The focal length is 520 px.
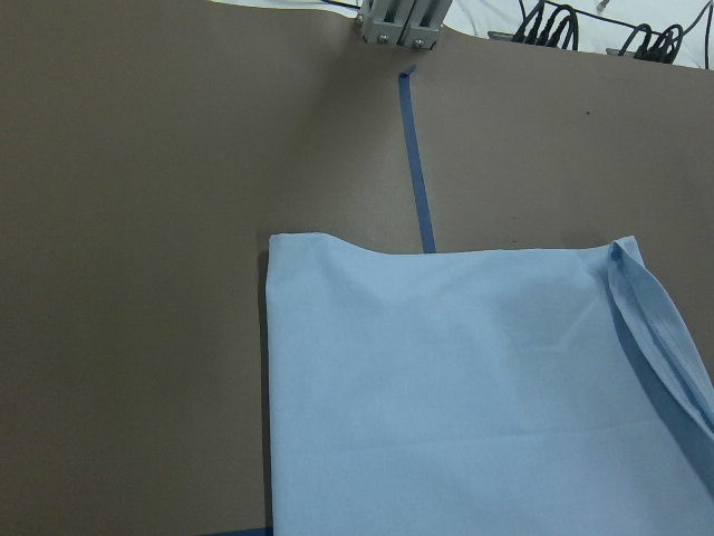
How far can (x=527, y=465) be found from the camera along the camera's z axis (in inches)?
13.56

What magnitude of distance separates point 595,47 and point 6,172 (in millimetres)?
678

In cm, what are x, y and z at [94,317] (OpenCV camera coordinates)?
(-15.9, 2.8, 31.3)

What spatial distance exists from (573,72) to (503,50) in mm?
76

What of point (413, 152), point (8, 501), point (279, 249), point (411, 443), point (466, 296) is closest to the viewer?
point (8, 501)

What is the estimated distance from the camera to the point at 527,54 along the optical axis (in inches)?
19.81

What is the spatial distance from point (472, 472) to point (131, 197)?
0.946 feet

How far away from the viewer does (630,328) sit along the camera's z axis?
0.409 metres

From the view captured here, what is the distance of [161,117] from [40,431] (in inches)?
8.75

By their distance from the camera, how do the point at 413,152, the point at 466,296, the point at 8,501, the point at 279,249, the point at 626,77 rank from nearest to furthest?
the point at 8,501 < the point at 279,249 < the point at 466,296 < the point at 413,152 < the point at 626,77

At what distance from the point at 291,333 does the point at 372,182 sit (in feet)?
0.450

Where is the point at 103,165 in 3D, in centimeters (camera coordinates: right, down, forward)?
(-17.3, -7.1, 35.2)

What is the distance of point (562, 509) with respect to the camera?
337mm

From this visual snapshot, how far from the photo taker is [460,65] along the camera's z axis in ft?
1.555

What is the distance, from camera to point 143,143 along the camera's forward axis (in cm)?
36.6

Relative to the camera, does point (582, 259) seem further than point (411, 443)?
Yes

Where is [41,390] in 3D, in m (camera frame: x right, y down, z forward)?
(-0.177, 0.067, 0.291)

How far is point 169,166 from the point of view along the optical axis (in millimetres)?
364

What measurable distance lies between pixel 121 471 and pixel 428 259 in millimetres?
241

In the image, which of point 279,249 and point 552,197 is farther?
point 552,197

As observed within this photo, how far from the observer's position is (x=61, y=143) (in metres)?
0.350

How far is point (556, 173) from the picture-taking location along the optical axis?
17.88 inches

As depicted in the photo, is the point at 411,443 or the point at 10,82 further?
the point at 10,82
